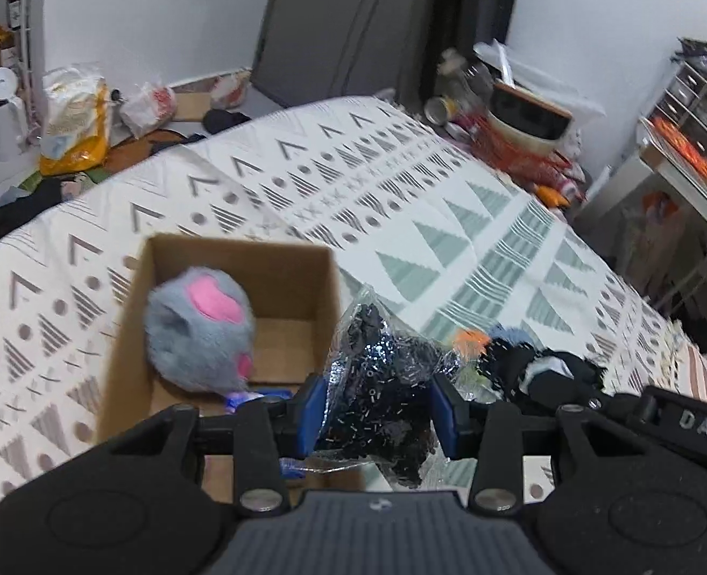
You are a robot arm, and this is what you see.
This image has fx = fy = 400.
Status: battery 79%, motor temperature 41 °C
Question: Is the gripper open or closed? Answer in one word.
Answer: Open

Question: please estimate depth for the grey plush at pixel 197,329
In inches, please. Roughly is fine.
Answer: Approximately 10 inches.

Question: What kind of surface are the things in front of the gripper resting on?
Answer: They are on a surface covered by a white cloth with grey-green triangles and other geometric patterns.

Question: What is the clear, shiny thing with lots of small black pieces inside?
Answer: A clear plastic bag

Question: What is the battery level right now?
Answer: The battery level is 79%.

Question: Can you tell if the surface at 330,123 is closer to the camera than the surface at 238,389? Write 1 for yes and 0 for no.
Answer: 0

